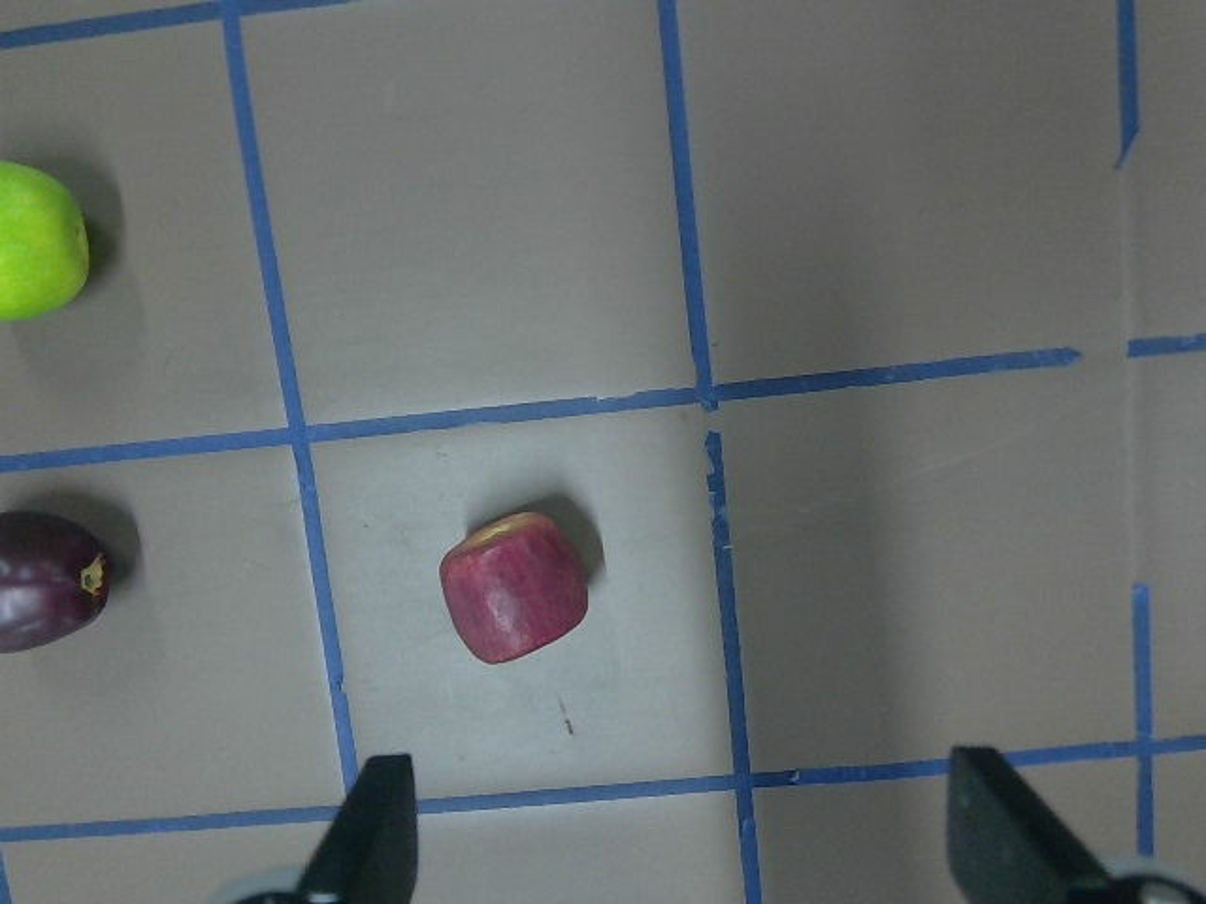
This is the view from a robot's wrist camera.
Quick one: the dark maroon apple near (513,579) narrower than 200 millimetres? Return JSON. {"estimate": true}
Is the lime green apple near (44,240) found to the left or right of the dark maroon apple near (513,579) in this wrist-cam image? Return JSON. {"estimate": "left"}
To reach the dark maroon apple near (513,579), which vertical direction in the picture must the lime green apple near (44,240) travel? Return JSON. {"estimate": "down"}
